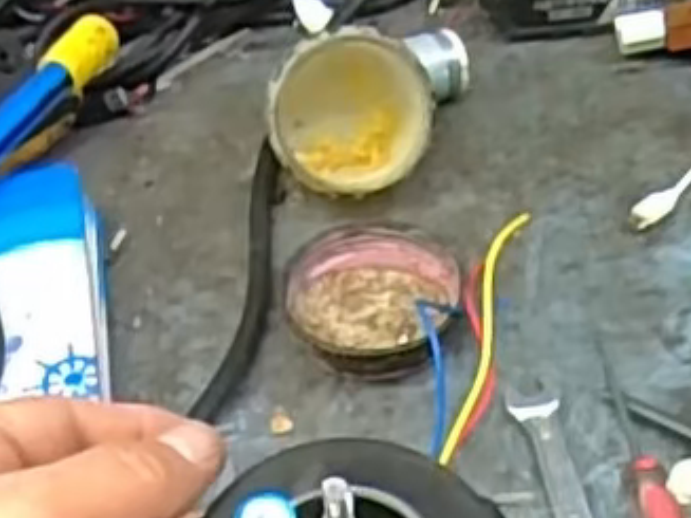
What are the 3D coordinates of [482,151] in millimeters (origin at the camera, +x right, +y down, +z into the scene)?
(55, -43, 525)

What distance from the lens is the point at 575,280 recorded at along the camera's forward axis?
0.47 m

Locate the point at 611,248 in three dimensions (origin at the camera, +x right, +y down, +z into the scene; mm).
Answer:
(98, -4, 480)

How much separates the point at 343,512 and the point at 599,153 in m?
0.27

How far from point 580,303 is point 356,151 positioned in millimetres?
111

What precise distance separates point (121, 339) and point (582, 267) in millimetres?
168

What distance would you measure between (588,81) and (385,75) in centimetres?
9.7

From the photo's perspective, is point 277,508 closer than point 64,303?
Yes

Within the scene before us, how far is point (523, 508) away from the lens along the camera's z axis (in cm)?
39.7

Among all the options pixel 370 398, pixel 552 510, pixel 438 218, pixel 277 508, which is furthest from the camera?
pixel 438 218

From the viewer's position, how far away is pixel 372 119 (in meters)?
0.51

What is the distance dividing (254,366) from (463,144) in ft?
0.46

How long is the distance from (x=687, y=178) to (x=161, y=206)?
0.20 m

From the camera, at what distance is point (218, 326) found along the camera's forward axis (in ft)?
1.52

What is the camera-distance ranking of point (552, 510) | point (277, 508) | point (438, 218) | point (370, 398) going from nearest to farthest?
1. point (277, 508)
2. point (552, 510)
3. point (370, 398)
4. point (438, 218)

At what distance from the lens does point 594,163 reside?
51.4 centimetres

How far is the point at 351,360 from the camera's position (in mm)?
432

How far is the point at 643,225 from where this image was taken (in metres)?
0.48

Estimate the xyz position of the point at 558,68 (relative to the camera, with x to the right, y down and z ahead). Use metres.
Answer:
(0.092, -0.082, 0.561)

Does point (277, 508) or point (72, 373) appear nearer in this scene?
point (277, 508)

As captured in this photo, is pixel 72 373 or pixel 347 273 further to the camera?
pixel 347 273

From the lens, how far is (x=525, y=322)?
0.46 metres

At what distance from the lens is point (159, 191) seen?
0.52m
